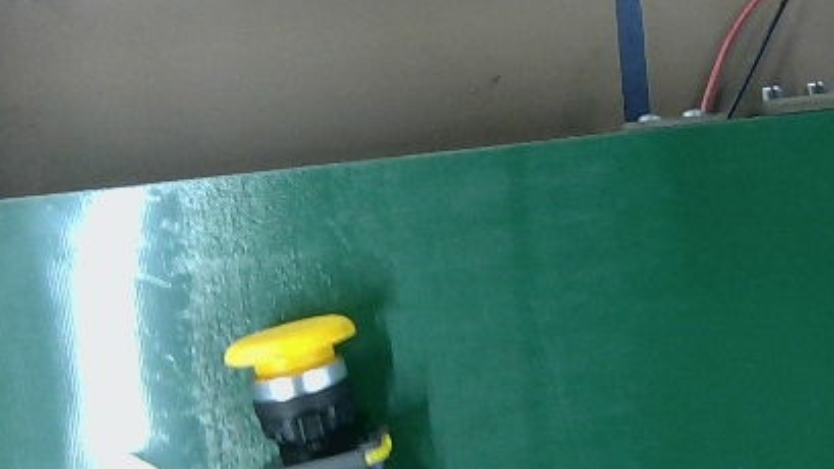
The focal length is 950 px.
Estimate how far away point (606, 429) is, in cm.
30.6
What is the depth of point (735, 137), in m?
0.30
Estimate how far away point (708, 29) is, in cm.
37.5
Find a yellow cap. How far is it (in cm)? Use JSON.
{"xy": [288, 349], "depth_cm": 29.0}
